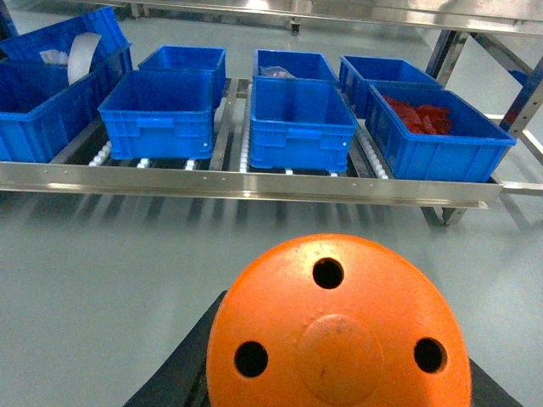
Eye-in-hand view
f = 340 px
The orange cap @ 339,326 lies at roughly 3 in from the camera.
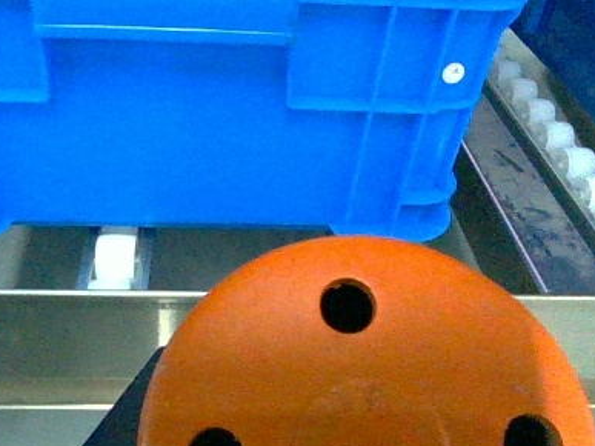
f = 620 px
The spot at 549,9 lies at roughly 24 in from the camera.
